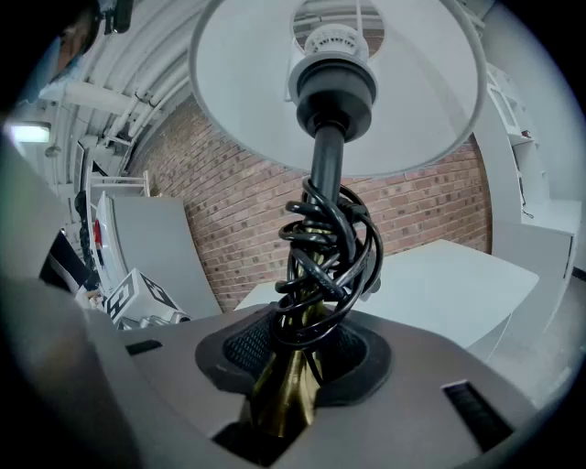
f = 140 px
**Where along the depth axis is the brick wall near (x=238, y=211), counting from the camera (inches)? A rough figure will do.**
approx. 33in

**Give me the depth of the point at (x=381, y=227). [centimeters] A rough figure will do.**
approx. 68cm

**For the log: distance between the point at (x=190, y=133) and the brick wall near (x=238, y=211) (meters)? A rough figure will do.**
approx. 0.86m

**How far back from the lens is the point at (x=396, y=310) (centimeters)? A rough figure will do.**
approx. 35cm

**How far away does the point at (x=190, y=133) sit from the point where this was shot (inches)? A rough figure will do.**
approx. 33in

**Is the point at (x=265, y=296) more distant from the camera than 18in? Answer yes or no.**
yes

